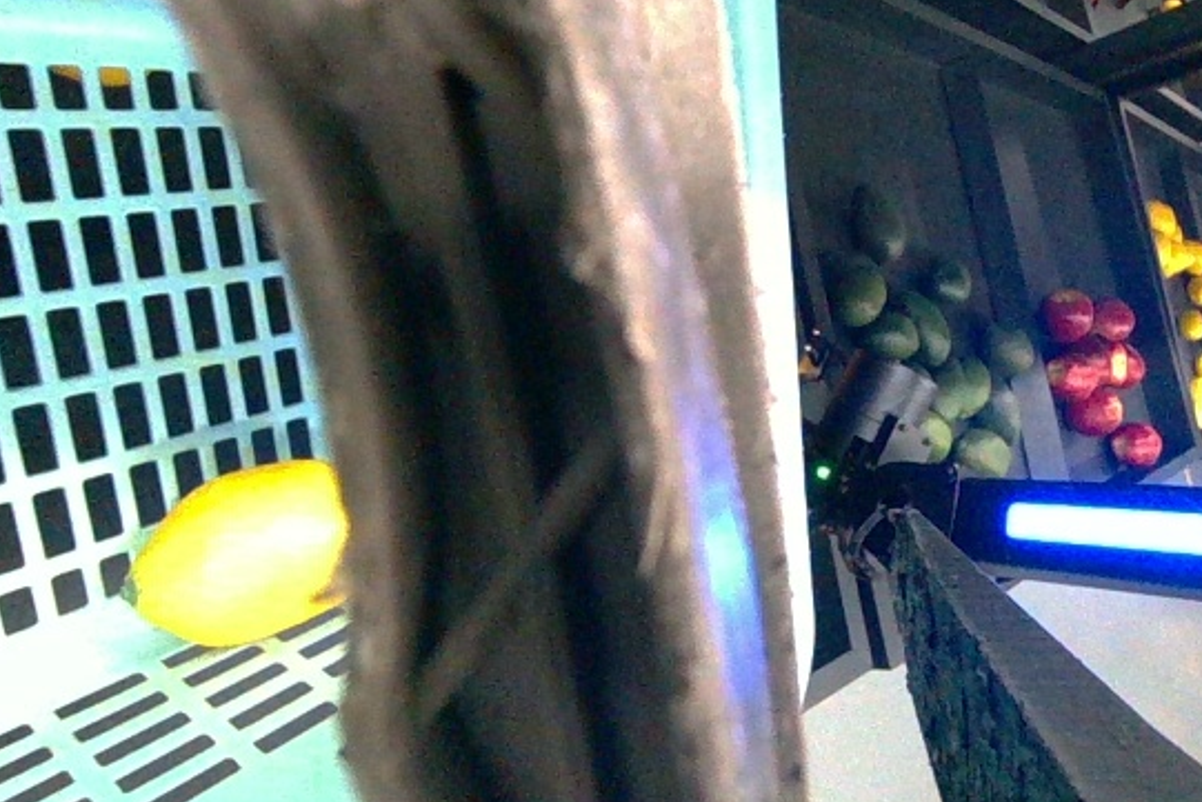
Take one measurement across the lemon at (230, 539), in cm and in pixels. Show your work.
True size ≈ 5.8 cm
Edge pixels: (217, 479), (255, 644)
Size in pixels = √((255 − 217)² + (644 − 479)²) = 169 px
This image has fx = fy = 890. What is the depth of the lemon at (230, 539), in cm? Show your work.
Depth = focal length × true size ÷ size in pixels = 890 × 5.8 ÷ 169 = 30.5 cm
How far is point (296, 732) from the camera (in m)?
0.268
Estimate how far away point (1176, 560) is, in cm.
36.8
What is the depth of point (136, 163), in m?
0.298
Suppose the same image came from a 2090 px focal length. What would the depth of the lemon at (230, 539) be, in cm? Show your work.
Depth = focal length × true size ÷ size in pixels = 2090 × 5.8 ÷ 169 = 71.7 cm
